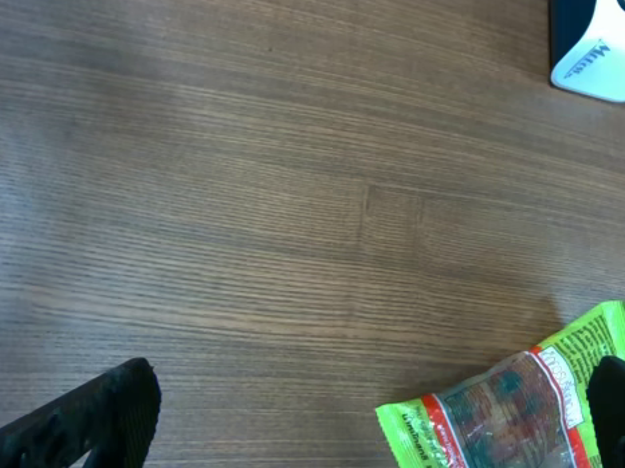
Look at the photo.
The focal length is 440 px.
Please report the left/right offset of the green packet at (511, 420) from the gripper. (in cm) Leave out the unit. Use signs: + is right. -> 7.4
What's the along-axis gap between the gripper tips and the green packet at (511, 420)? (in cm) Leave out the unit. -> 9.7
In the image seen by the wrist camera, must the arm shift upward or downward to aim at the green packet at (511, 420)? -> down
